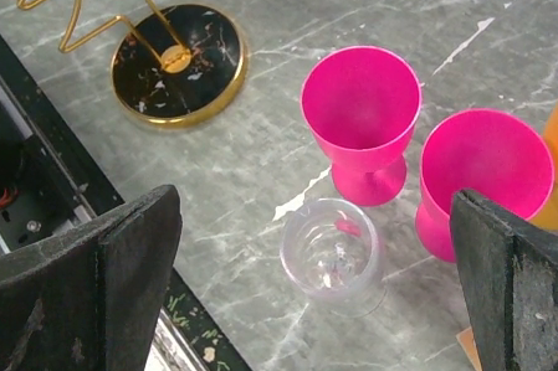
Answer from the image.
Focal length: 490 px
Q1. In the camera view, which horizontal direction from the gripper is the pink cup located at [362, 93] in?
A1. right

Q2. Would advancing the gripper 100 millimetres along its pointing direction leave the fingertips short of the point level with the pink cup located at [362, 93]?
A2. yep

